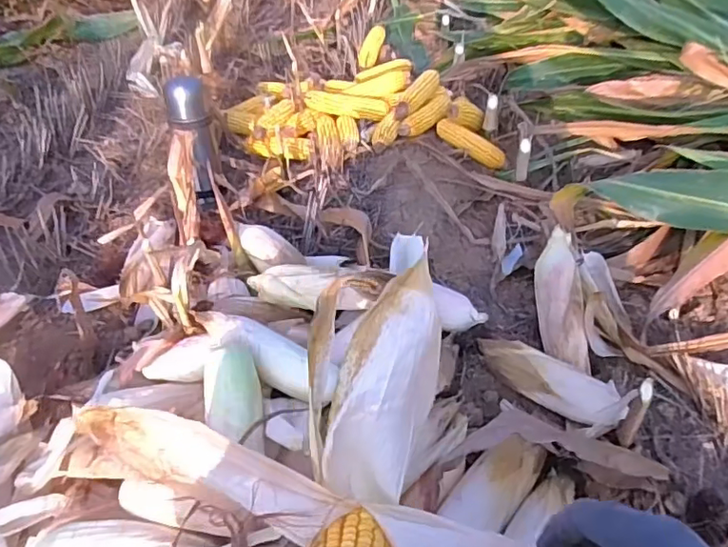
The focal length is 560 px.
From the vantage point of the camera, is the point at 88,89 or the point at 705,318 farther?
the point at 88,89

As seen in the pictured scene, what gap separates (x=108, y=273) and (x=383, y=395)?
0.942 meters

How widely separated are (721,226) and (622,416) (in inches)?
17.42

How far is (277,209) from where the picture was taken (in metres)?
1.236

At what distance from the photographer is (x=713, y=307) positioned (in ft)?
3.311

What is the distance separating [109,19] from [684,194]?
2.122 m

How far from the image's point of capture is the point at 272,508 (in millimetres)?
367

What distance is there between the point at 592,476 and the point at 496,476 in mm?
179

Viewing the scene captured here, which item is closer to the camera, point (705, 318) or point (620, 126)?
point (705, 318)

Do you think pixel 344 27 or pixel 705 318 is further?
pixel 344 27

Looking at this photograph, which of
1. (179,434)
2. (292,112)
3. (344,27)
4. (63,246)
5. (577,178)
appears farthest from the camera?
(344,27)

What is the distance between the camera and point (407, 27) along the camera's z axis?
2101mm

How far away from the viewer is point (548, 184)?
4.129ft

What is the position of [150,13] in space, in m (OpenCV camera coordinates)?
(-0.768, -0.934, 2.013)

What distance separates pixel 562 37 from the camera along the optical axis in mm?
1697

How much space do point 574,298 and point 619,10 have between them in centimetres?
89.5

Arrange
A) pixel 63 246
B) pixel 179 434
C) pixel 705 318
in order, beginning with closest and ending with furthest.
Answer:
pixel 179 434
pixel 705 318
pixel 63 246

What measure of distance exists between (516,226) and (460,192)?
0.961 feet

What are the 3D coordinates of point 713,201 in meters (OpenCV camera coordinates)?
(0.629, -0.129, 1.005)

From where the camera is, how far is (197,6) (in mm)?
2384

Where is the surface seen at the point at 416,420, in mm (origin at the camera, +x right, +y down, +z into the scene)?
(35, 99, 377)

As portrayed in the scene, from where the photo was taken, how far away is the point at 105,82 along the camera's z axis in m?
1.741

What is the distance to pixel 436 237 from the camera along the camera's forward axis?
1.137m
